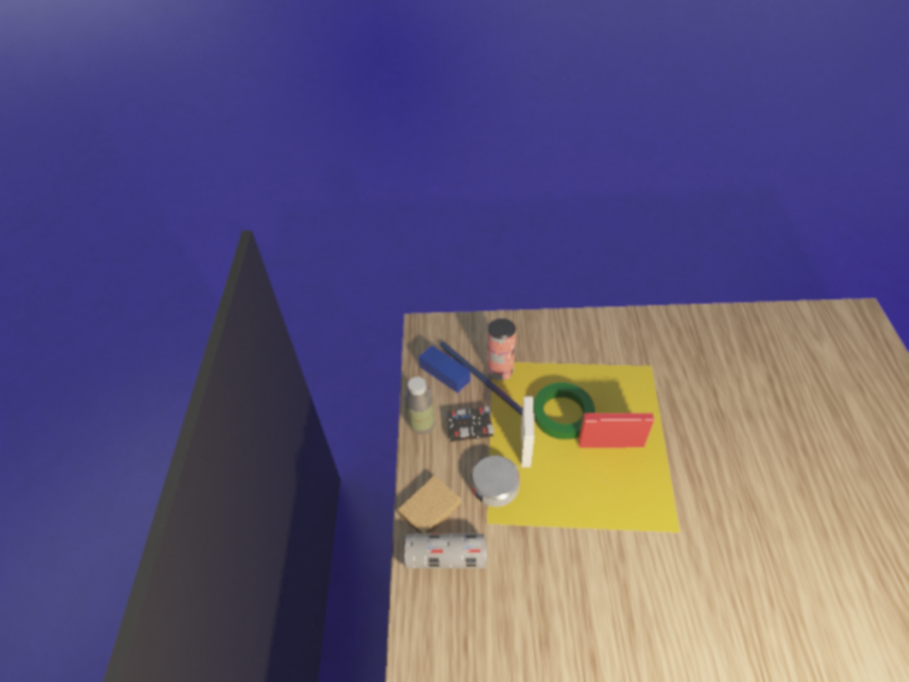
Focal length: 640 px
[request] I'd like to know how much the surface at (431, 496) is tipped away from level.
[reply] 0°
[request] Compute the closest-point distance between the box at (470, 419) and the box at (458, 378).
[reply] 52 mm
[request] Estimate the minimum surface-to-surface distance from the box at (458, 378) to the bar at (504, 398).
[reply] 14 mm
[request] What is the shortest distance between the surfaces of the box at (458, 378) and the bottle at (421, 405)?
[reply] 71 mm
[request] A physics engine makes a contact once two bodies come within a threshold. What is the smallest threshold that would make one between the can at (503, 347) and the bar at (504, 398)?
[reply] 9 mm
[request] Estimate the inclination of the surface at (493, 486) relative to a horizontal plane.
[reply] 0°
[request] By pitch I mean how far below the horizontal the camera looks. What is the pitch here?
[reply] 50°
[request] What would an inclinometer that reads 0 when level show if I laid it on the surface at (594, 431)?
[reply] 90°
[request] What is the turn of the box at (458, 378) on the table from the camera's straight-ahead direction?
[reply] 47°
